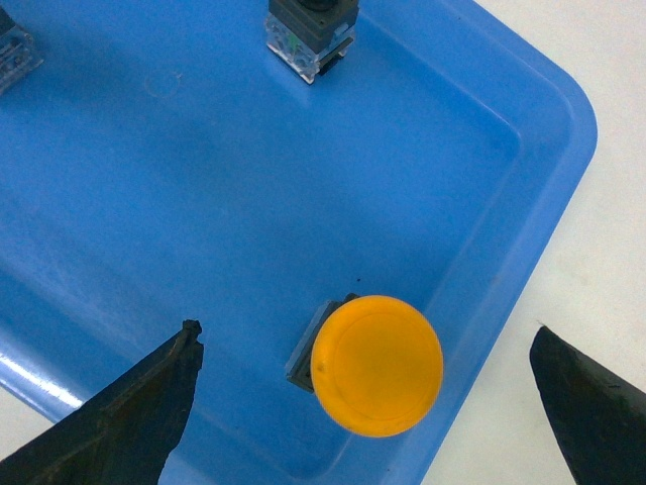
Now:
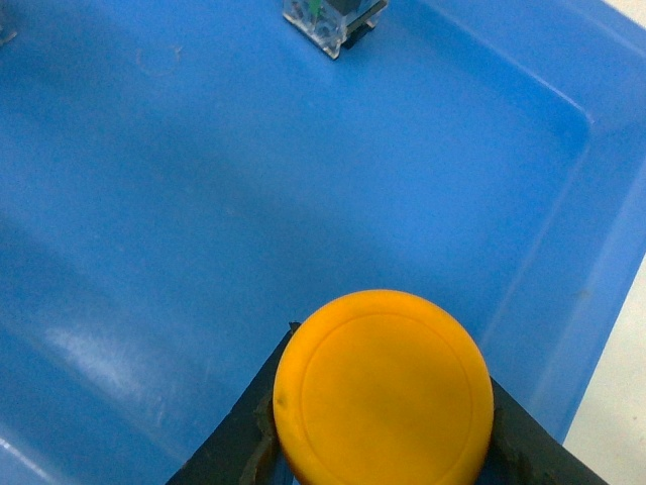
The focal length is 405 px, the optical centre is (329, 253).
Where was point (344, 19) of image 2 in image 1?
[317, 56]
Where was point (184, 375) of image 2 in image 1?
hidden
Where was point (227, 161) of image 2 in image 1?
[221, 170]
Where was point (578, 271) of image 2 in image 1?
[496, 261]
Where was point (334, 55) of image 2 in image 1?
[310, 81]
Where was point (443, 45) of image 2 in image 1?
[402, 72]
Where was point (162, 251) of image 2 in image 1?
[169, 243]
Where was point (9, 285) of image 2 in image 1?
[48, 270]
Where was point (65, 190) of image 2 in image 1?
[88, 194]
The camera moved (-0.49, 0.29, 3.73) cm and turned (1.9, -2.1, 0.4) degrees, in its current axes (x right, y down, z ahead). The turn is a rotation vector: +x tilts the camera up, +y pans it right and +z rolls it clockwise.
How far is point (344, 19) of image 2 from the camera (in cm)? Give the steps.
Match in image 1: (317, 56)
Lens distortion: small
With the camera's turn undone = (317, 56) rotated by (-1.9, 2.1, -0.4) degrees = (331, 72)
Parallax in y = 72 - 19 = 53 px
Pixels from centre = 72 - 253 = -181 px
Depth = (focal length * move down - pixels from centre * move ahead) / parallax = (405 * 0.29 - (-181) * 3.73) / 53 = (117.45 - (-675.13)) / 53 = 792.58 / 53 = 15.0 cm
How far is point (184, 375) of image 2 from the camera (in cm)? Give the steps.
Match in image 1: hidden, so can't triangulate
Estimated depth ≈ 13.0 cm
